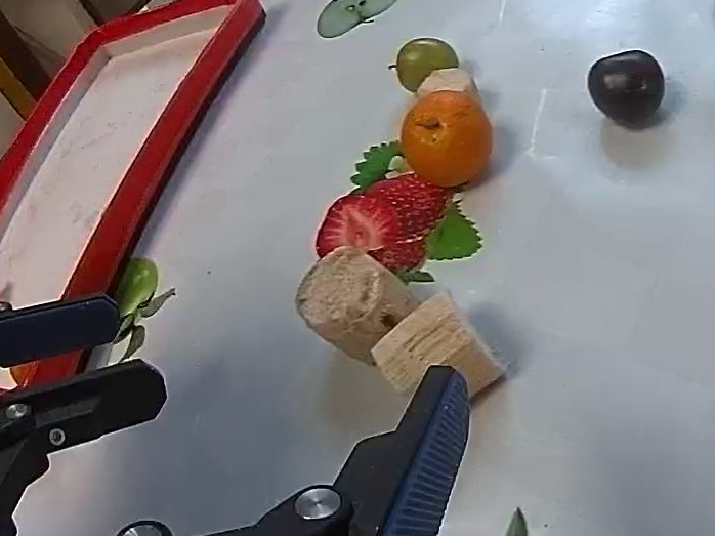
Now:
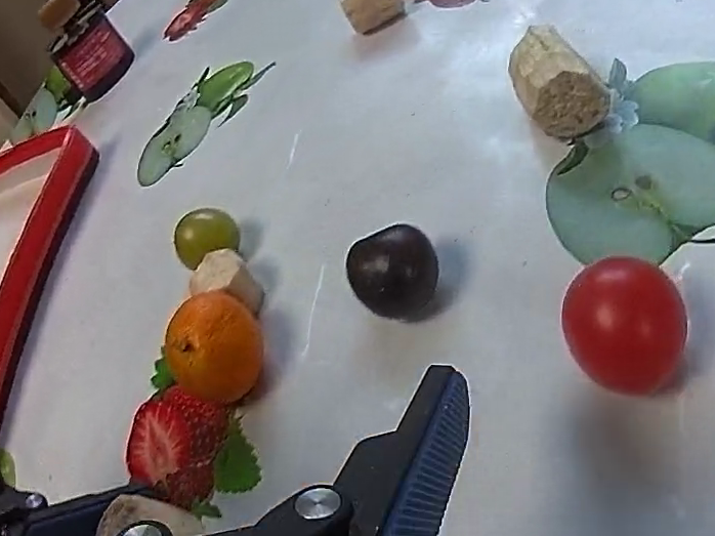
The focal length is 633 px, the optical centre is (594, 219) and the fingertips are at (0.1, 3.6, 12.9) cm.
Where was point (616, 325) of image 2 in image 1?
out of view
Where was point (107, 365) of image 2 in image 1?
[288, 175]
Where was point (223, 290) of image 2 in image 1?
[461, 92]
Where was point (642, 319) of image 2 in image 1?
out of view
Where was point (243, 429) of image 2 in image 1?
[462, 210]
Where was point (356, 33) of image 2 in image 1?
out of view
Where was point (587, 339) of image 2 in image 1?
out of view
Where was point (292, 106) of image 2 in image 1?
out of view
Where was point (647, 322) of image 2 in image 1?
out of view
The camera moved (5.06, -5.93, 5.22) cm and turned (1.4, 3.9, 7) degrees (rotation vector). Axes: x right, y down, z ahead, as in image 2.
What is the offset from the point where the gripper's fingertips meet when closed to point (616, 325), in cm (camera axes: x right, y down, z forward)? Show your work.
In image 1: out of view, so can't triangulate
Depth ≈ 14.0 cm
Right of the camera = (x − centre x) × depth ÷ focal length = (616 − 594) × 14.0 ÷ 633 = 0.5 cm
Down from the camera = (y − centre y) × depth ÷ focal length = (325 − 219) × 14.0 ÷ 633 = 2.3 cm
From the fingertips = (right, down, depth) − fingertips = (0.5, 2.3, 14.0) − (0.1, 3.6, 12.9) = (0.4, -1.3, 1.1) cm
Is that point where the fingertips would close? maybe
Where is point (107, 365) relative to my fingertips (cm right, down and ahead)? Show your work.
In image 1: (288, 175)
Lens distortion: too large to triangulate
Depth ≈ 20.7 cm
Right of the camera ≈ -21.0 cm
Down from the camera ≈ 6.3 cm
From the fingertips = (right, down, depth) − fingertips = (-21.0, 6.3, 20.7) − (0.1, 3.6, 12.9) = (-21.1, 2.7, 7.8) cm
Is that point where the fingertips would close? no
